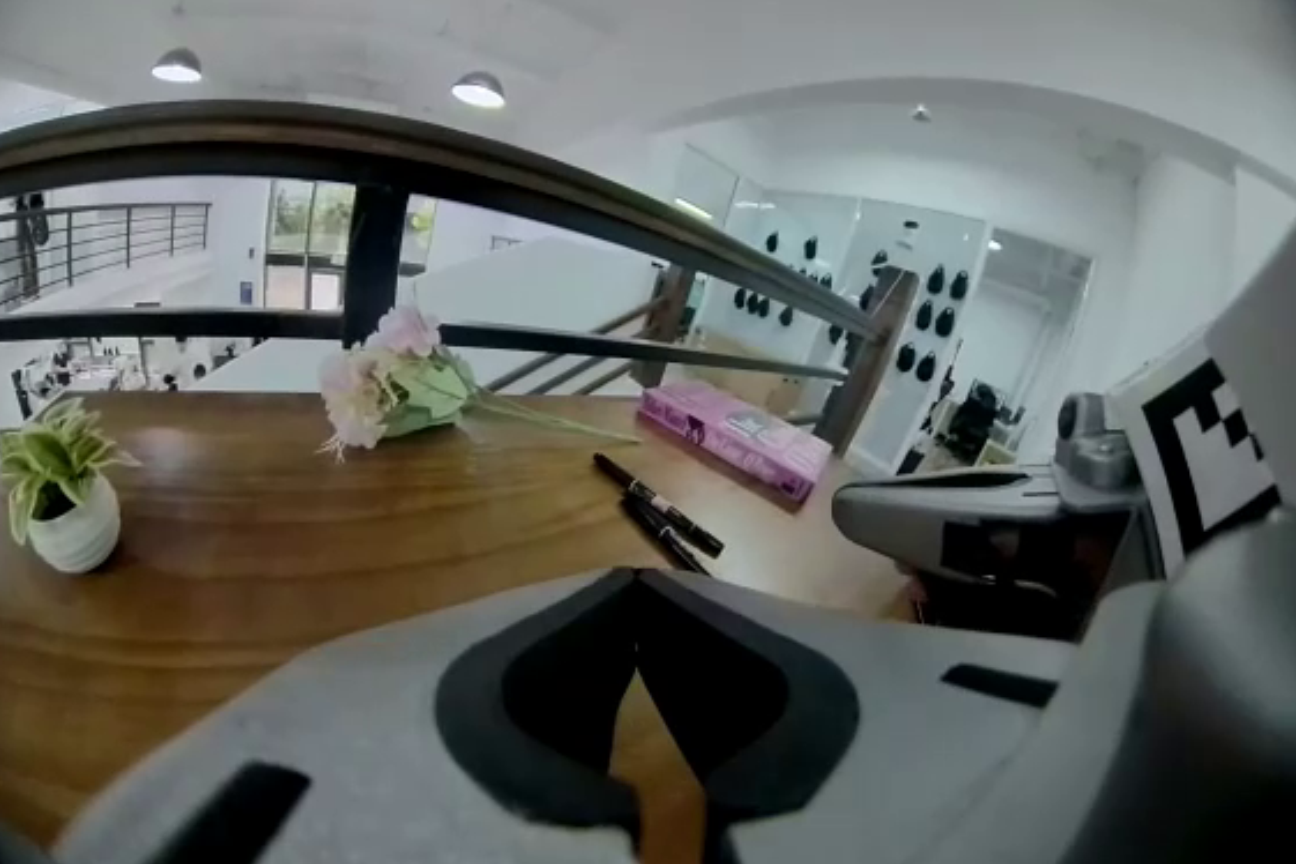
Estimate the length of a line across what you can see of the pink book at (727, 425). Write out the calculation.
Real size ≈ 23.4 cm
Edges: (659, 388), (819, 476)
Size in pixels = √((819 − 659)² + (476 − 388)²) = 183 px
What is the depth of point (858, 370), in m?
1.21
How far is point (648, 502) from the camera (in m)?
0.28
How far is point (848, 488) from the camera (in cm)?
14.9
